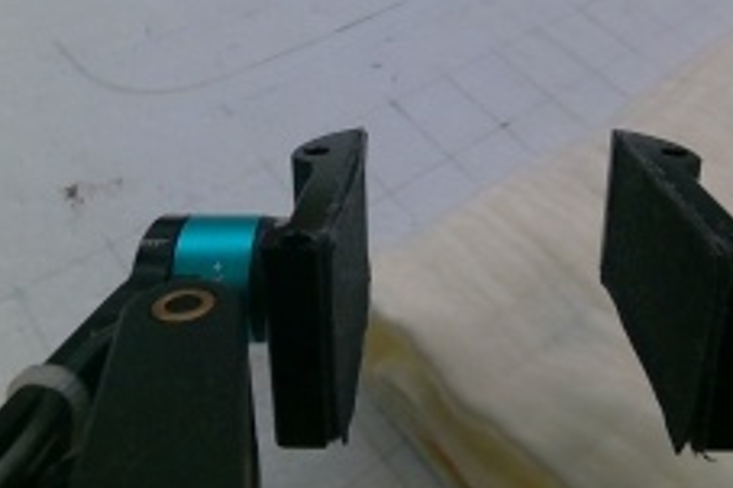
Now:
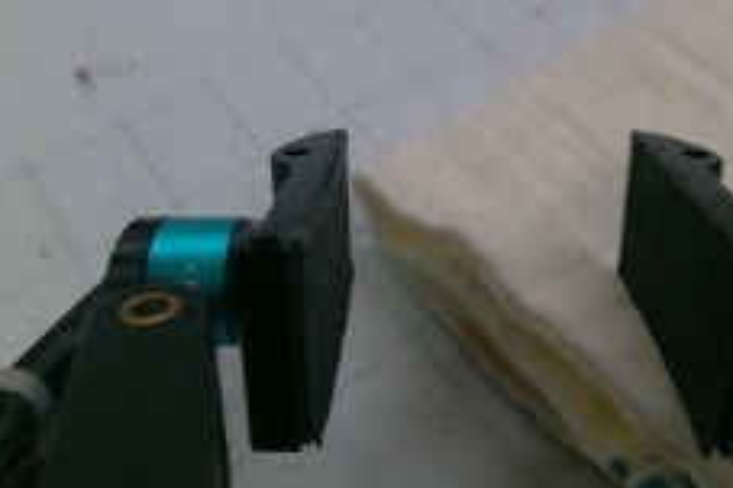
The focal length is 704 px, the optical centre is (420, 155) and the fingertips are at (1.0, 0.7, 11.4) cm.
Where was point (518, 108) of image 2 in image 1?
[481, 216]
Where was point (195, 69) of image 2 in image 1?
[180, 185]
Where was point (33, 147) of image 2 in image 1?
[23, 266]
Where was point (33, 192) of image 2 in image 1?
[23, 313]
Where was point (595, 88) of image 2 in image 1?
[549, 199]
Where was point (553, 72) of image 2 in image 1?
[514, 185]
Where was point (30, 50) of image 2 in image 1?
[21, 165]
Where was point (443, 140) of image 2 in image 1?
[412, 248]
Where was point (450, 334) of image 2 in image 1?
[418, 455]
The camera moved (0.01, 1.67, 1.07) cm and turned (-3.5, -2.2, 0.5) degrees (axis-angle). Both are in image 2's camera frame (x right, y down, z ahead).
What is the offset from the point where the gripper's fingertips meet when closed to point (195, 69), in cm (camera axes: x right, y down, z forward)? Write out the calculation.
Same point in image 1: (180, 185)
Lens distortion: small
Corrected for the turn = (180, 185) rotated by (3.5, 2.2, -0.5) degrees = (210, 144)
Parallax in y = 144 - 69 = 75 px
Pixels from centre = 144 - 155 = -11 px
Depth = (focal length × move down - pixels from centre × move ahead) / parallax = (704 × 1.67 - (-11) × 1.07) / 75 = (1175.68 - (-11.77)) / 75 = 1187.45 / 75 = 15.8 cm
Right of the camera = (x - centre x) × depth / focal length = (195 - 420) × 15.8 / 704 = -5.0 cm
Down from the camera = (y - centre y) × depth / focal length = (69 - 155) × 15.8 / 704 = -1.9 cm
Offset = (right, down, depth) - fingertips = (-5.0, -1.9, 15.8) - (1.0, 0.7, 11.4) = (-6.0, -2.6, 4.4) cm
Would closing now pinch that exact spot? no
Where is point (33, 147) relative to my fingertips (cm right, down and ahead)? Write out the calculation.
Same point in image 1: (23, 266)
Lens distortion: small
Corrected for the turn = (23, 266) rotated by (3.5, 2.2, -0.5) degrees = (62, 224)
Parallax in y = 224 - 147 = 77 px
Pixels from centre = 224 - 155 = 69 px
Depth = (focal length × move down - pixels from centre × move ahead) / parallax = (704 × 1.67 - 69 × 1.07) / 77 = (1175.68 - 73.83) / 77 = 1101.85 / 77 = 14.3 cm
Right of the camera = (x - centre x) × depth / focal length = (33 - 420) × 14.3 / 704 = -7.9 cm
Down from the camera = (y - centre y) × depth / focal length = (147 - 155) × 14.3 / 704 = -0.2 cm
Offset = (right, down, depth) - fingertips = (-7.9, -0.2, 14.3) - (1.0, 0.7, 11.4) = (-8.9, -0.9, 2.9) cm
Would closing now pinch that exact spot? no
